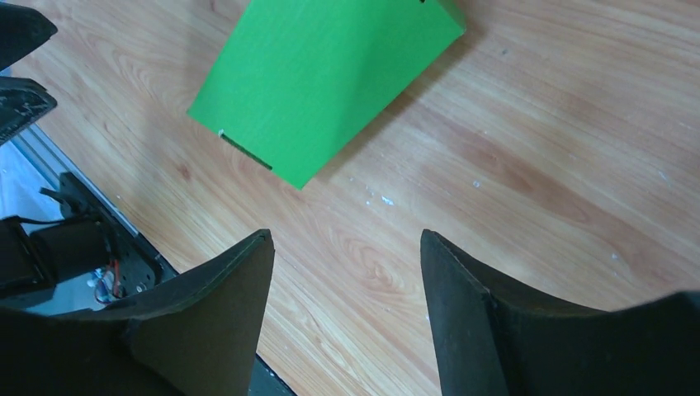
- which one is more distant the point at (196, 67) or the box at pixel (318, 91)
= point at (196, 67)
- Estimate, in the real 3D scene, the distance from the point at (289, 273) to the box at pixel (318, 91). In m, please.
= 0.152
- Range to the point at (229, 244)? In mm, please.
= 309
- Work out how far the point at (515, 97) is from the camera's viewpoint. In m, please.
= 0.166
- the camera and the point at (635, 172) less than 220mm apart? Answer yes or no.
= Yes
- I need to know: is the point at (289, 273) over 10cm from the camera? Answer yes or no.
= Yes
